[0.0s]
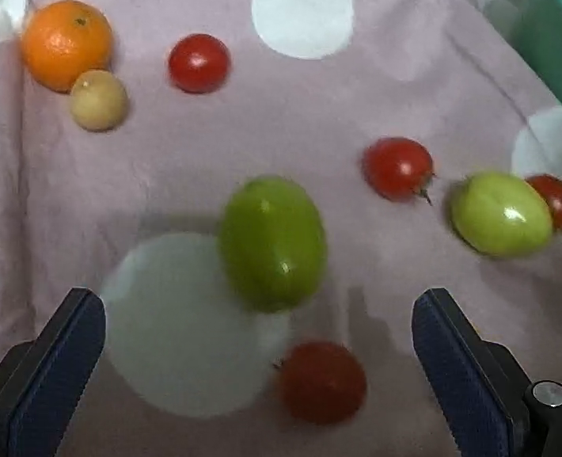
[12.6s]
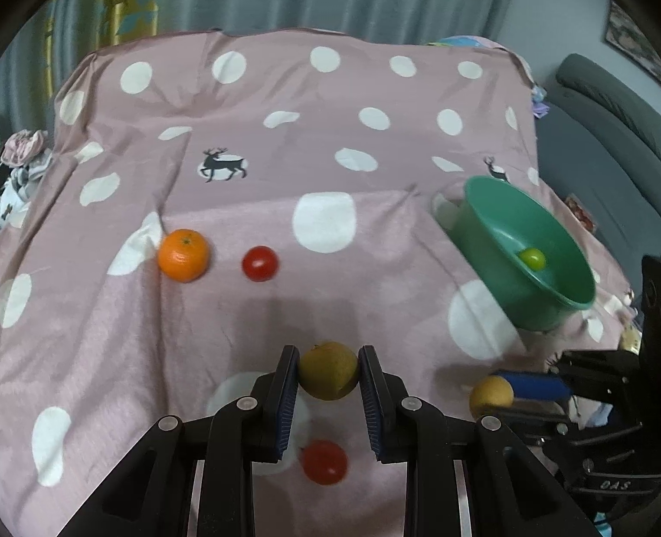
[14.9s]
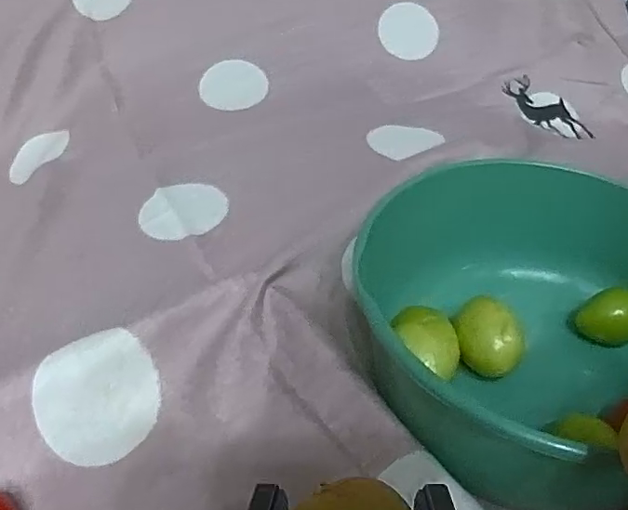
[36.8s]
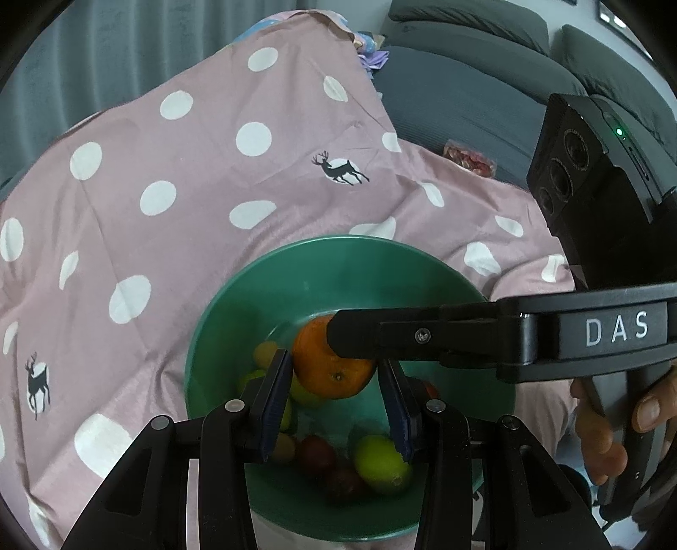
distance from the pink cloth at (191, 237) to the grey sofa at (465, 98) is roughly 68.5 centimetres
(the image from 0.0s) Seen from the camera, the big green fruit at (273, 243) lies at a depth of 15.6 centimetres.
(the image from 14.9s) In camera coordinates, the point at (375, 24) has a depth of 59.5 centimetres.
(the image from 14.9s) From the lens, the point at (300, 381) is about 26.2 centimetres away.
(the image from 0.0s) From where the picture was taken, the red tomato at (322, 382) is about 14.2 centimetres away.
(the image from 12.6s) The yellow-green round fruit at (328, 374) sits 10.1 centimetres from the camera.
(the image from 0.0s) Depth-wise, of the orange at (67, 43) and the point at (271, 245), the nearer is the point at (271, 245).
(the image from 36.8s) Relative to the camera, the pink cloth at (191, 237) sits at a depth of 30.6 centimetres.
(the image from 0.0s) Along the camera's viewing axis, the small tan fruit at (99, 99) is 18.9 centimetres out.
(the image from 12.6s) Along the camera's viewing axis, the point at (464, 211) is 24.2 centimetres out.
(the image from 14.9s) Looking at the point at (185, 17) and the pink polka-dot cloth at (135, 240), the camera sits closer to the pink polka-dot cloth at (135, 240).
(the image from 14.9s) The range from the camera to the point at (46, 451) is 25.0 centimetres.
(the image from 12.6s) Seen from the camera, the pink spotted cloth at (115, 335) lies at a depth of 13.8 centimetres.
